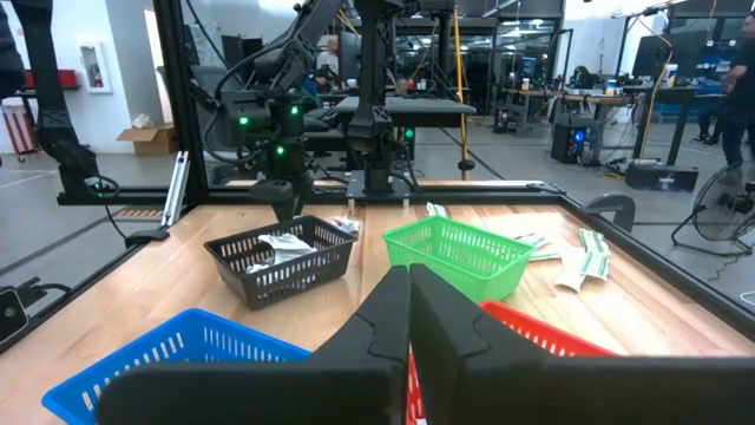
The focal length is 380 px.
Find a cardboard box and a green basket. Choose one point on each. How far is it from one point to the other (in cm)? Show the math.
Cardboard box: at (153, 139), depth ≈ 399.8 cm
Green basket: at (476, 257), depth ≈ 50.8 cm
Gap across the image ≈ 260.8 cm
Depth gap = 399.8 − 50.8 = 349.0 cm
Straight-line distance = √(gap across the image² + depth gap²) = √(260.8² + 349.0²) = 435.7 cm
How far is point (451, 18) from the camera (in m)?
1.496
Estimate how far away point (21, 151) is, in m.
3.636
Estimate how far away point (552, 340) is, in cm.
30.7
